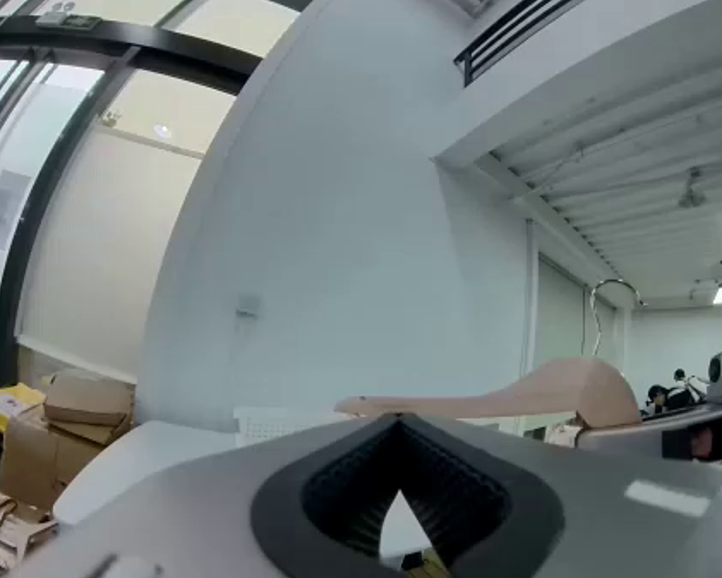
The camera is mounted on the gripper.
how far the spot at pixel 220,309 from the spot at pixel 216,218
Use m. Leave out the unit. 0.372
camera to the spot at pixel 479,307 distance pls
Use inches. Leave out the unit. 63.6
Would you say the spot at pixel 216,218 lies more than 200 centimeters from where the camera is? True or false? False.
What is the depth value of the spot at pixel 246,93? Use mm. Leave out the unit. 1084
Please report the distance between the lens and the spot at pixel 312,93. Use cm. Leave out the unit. 124.5
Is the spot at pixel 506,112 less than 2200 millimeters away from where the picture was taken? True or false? True.
